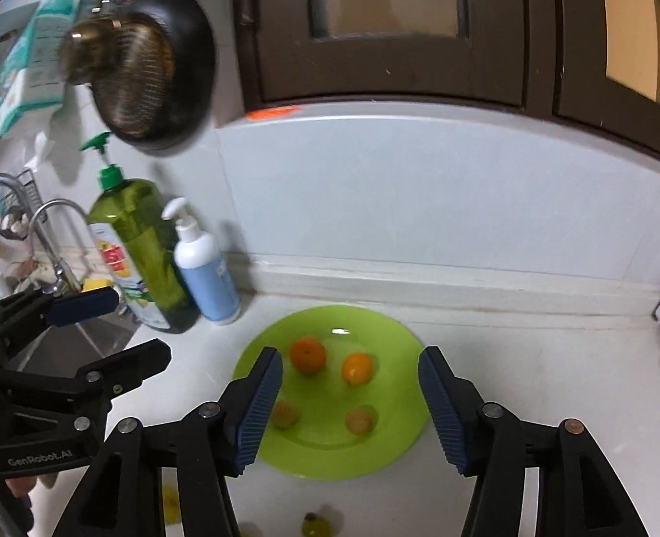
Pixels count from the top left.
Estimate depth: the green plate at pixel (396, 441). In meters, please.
0.239 m
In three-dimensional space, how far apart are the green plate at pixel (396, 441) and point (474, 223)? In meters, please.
0.251 m
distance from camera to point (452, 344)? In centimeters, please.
33.7 cm
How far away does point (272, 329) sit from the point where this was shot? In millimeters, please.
362 mm
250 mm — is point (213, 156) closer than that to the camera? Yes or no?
No
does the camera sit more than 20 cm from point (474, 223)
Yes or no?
Yes
